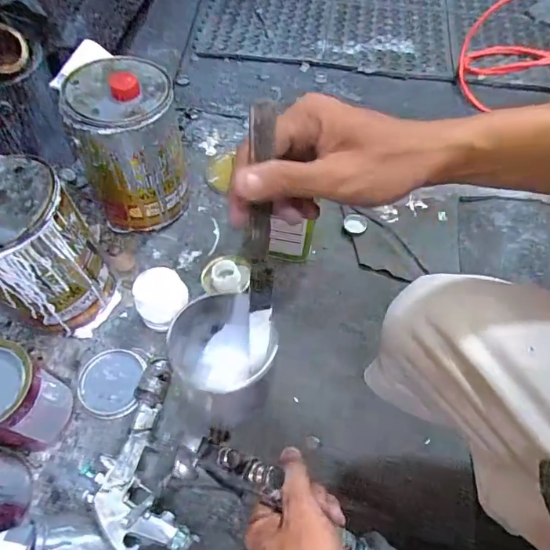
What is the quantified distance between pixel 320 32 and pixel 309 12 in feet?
0.293

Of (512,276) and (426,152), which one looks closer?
(426,152)

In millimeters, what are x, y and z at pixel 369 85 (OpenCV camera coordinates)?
(213, -427, 1020)

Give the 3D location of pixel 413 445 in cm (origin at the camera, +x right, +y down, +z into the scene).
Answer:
(18.8, 23.2, 61.4)

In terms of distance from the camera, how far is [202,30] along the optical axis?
104.9 cm

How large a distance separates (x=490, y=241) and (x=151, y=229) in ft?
1.964

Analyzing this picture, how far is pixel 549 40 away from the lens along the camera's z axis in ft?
3.923

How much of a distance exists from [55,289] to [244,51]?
2.395 feet

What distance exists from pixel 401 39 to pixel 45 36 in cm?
79.3

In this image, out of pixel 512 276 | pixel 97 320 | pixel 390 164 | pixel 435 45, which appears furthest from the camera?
pixel 435 45

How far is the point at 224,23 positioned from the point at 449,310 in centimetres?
96.5

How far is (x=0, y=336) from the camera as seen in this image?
2.251 feet

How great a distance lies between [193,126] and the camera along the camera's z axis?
931 millimetres

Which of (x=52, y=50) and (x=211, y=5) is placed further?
(x=211, y=5)

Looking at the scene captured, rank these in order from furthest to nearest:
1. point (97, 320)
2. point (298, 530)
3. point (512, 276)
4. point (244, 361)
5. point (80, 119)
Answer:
point (512, 276) → point (97, 320) → point (80, 119) → point (244, 361) → point (298, 530)

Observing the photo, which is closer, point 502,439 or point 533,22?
point 502,439

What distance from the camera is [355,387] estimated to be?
0.662 metres

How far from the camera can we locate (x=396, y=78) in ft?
3.388

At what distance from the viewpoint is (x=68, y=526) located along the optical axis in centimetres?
48.5

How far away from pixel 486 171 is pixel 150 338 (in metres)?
0.532

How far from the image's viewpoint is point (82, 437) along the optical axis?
60.9cm

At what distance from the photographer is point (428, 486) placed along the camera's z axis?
1.889ft

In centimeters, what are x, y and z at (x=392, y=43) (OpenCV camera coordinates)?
(28.4, -55.8, 108.9)
